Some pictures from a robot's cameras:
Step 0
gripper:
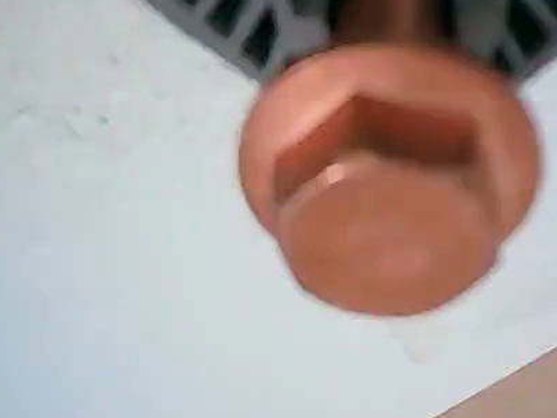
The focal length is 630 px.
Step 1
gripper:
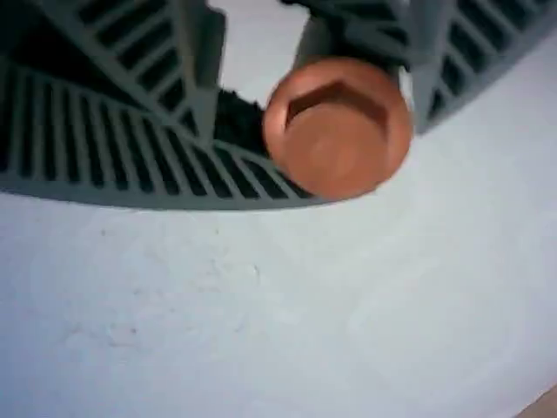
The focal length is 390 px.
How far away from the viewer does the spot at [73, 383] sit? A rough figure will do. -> By my estimate, the spot at [73, 383] is 221 mm from the camera.
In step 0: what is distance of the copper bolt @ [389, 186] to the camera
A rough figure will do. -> Relative to the camera, the copper bolt @ [389, 186] sits at a depth of 70 mm.
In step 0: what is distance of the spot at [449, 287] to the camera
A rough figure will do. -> The range from the camera to the spot at [449, 287] is 77 mm.
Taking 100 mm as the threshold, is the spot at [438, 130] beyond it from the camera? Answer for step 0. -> nope
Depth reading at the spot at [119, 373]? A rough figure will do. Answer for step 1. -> The estimated depth of the spot at [119, 373] from the camera is 224 mm.
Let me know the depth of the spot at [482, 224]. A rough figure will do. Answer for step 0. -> In camera coordinates, the spot at [482, 224] has a depth of 73 mm.
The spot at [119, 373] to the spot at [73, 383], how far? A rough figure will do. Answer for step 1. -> The real-world distance between the spot at [119, 373] and the spot at [73, 383] is approximately 25 mm.
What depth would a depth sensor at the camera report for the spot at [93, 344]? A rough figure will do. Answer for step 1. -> The distance from the camera to the spot at [93, 344] is 228 mm.
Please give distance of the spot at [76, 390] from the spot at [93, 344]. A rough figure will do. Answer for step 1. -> A string stretched from the spot at [76, 390] to the spot at [93, 344] would measure 25 mm.
